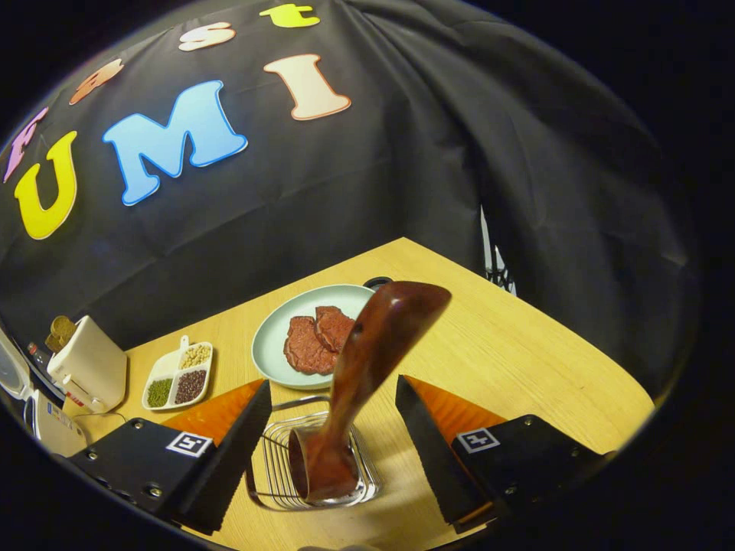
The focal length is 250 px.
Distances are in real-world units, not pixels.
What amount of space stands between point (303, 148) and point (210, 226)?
0.305m

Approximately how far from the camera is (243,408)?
94 mm

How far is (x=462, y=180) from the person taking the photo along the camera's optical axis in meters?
0.614

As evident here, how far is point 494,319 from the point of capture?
0.933 ft

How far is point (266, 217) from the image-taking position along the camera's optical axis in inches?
20.58

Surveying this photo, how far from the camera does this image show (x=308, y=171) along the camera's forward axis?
0.524 m

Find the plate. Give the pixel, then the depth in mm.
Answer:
(276, 336), 338 mm

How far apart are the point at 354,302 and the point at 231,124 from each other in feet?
1.786

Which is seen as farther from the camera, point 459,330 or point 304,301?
point 304,301

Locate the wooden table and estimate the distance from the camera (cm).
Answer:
(514, 360), 22.2 cm

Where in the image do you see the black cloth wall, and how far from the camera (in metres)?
(376,191), 0.597 metres

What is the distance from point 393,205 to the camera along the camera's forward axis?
0.626 m

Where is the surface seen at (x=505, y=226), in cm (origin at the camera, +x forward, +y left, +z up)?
(62.9, -41.0, 16.2)

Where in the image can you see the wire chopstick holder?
[276,474]

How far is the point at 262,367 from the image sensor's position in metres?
0.272

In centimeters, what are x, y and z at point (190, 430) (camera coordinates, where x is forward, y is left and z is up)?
(6.3, 7.1, -7.5)

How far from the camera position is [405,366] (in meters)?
0.258

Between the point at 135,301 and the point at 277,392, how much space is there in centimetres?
52.1

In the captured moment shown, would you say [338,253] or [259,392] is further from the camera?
[338,253]

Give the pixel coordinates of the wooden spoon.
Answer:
[368,367]

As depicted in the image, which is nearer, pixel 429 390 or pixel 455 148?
pixel 429 390

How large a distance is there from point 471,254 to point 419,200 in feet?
0.813
